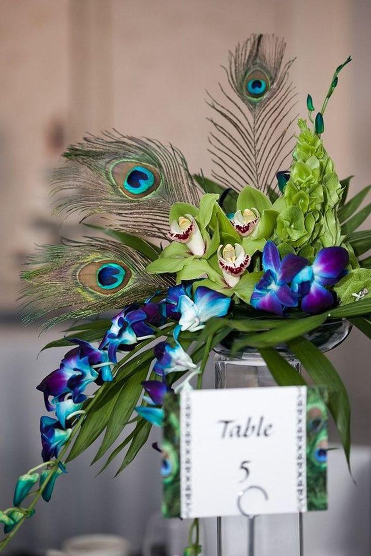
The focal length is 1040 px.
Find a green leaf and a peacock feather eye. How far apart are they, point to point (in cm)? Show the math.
Green leaf: pixel (329, 382), depth ≈ 98.9 cm
Peacock feather eye: pixel (104, 276), depth ≈ 124.6 cm
Offset across the image ≈ 25.5 cm
Depth offset = 124.6 - 98.9 = 25.7 cm
Straight-line distance = √(offset across the image² + depth offset²) = √(25.5² + 25.7²) = 36.2 cm
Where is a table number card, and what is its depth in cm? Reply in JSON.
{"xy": [245, 452], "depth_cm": 94.2}
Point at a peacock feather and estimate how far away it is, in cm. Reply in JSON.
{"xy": [261, 119], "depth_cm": 134.5}
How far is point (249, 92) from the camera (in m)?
1.307
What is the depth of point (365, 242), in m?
1.289
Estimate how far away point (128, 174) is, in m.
1.247
